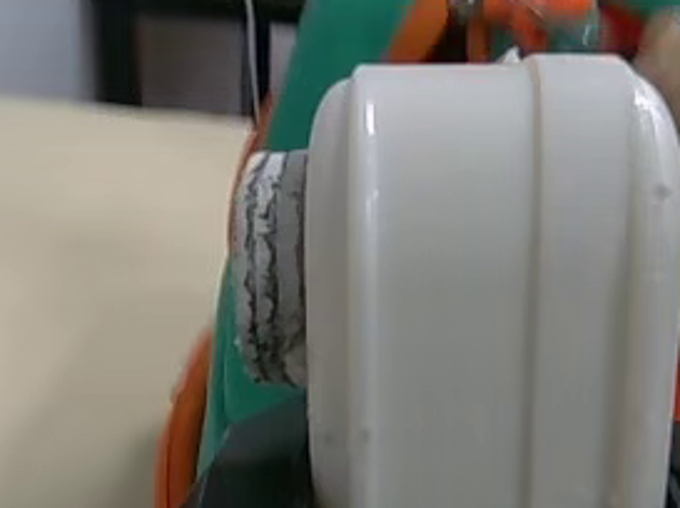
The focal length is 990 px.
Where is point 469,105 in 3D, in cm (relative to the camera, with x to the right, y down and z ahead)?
(0.9, -1.0, 7.1)

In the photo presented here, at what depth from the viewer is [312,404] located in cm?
7.2

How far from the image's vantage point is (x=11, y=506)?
1.162 ft

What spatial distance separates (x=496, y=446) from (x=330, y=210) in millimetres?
20

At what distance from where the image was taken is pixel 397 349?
0.223ft

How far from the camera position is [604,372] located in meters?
0.067

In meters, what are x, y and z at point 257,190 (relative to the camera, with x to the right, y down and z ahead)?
(-0.007, -0.005, 0.083)

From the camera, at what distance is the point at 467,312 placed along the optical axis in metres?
0.068

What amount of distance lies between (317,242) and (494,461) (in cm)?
2.0

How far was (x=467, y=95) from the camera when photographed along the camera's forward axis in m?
0.072

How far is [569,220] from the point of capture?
2.68 inches

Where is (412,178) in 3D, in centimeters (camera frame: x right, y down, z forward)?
(0.5, -0.5, 6.9)

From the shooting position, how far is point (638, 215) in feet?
0.222

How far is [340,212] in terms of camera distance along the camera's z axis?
70mm
